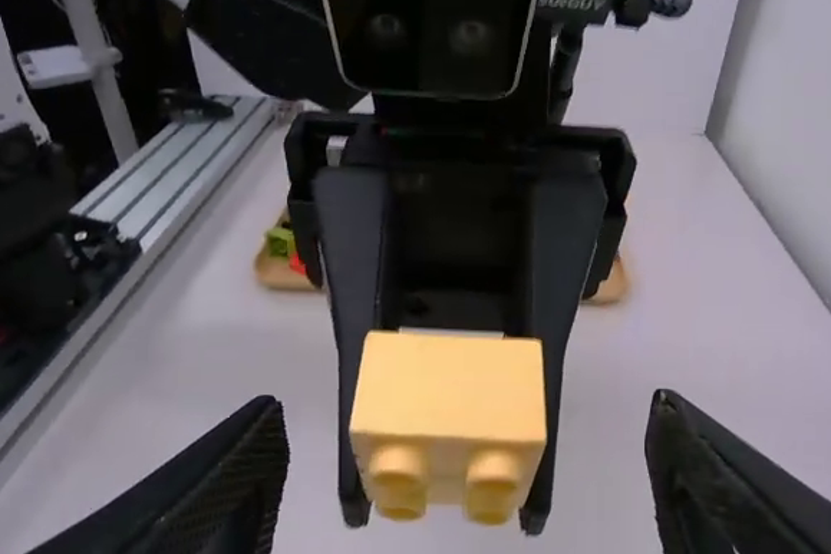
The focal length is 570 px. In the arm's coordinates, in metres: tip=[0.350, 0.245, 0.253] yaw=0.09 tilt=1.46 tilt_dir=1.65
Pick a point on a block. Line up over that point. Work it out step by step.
Block: at (448, 412)
Spot straight below the gripper: (465, 423)
Offset right in the picture ≈ -0.003 m
Offset up in the picture ≈ -0.001 m
Picture right, in the arm's axes = (cos(yaw), sin(yaw)) = (cos(0.09), sin(0.09)) = (0.996, 0.090)
Picture up, in the arm's axes = (-sin(yaw), cos(yaw)) = (-0.090, 0.996)
Move = offset right × picture right + offset up × picture up = -0.003 × (0.996, 0.090) + (-0.001) × (-0.090, 0.996) = (-0.003, -0.001) m
Target = tip + move = (0.350, 0.245) + (-0.003, -0.001) = (0.347, 0.244) m
Length of the move = √((-0.003)² + (-0.001)²) = 0.003 m
Lined up before moving (within 0.02 m)? 0.003 < 0.02, so yes
